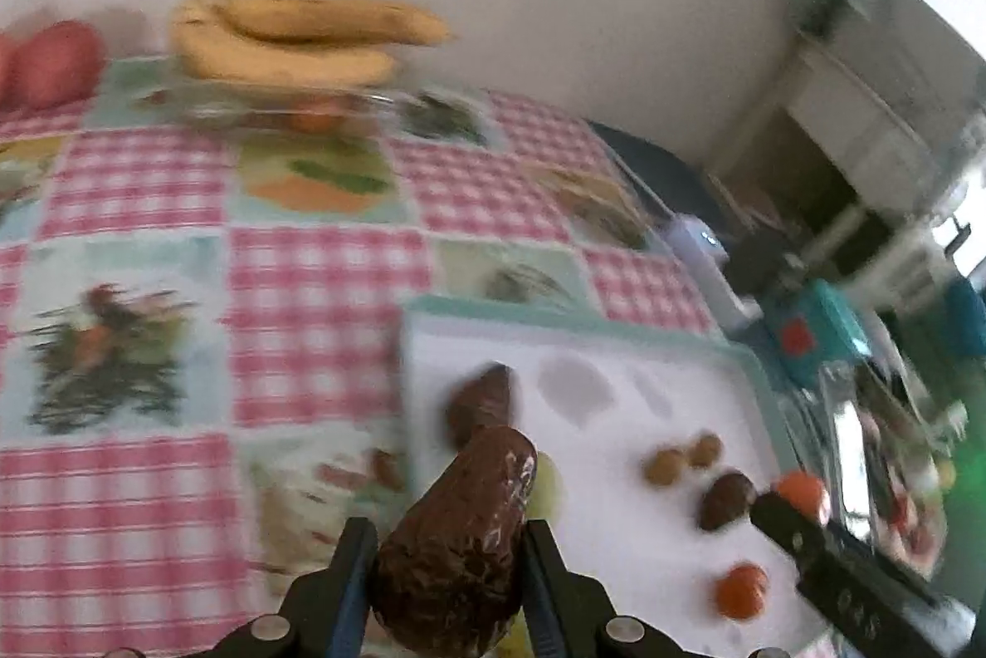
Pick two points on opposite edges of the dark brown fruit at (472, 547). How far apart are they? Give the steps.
Real size ≈ 3.0 cm
Edge pixels: (415, 502), (519, 585)
Apparent size = √((519 − 415)² + (585 − 502)²) = 133 px
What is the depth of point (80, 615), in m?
0.155
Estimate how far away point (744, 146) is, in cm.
55.3
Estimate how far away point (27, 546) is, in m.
0.157
